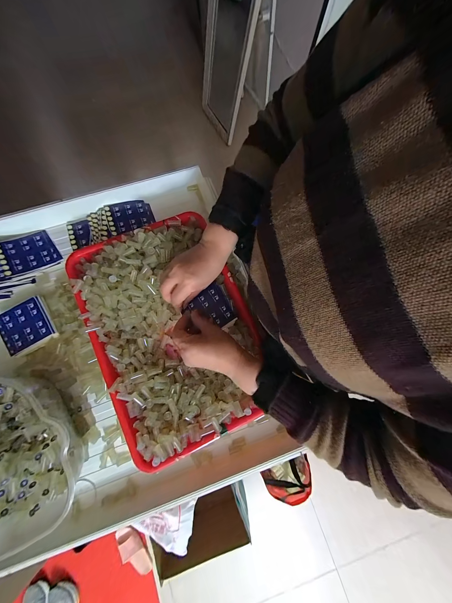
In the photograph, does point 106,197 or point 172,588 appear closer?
point 106,197

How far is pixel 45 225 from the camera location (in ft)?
1.386

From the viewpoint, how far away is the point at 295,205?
0.199m

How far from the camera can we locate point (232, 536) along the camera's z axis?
0.869m

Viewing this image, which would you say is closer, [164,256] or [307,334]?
[307,334]

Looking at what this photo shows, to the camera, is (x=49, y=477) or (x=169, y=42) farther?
(x=169, y=42)

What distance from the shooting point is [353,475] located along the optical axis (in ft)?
0.807

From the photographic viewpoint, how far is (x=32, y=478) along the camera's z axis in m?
0.304

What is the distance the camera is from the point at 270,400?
283 millimetres

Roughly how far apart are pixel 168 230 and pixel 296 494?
1.082 m

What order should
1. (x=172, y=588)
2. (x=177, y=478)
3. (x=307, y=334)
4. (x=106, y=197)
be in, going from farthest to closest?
(x=172, y=588) > (x=106, y=197) > (x=177, y=478) > (x=307, y=334)

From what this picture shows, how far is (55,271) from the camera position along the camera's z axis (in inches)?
16.09

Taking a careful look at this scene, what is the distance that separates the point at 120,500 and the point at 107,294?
0.353 metres

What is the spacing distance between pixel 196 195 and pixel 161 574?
1.344m

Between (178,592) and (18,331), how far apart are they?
1.635m

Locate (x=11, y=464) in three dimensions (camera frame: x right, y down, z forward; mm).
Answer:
(-303, 230, 296)

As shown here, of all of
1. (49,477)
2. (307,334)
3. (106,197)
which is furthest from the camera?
(106,197)

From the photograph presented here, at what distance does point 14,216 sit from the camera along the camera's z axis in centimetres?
39.5

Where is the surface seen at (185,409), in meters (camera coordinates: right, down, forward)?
(-0.066, 0.178, 0.345)

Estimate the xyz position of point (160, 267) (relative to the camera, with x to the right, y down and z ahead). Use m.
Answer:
(-0.120, -0.063, 0.386)

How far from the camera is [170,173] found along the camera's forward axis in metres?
0.438

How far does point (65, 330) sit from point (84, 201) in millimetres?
256

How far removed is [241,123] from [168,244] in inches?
60.62
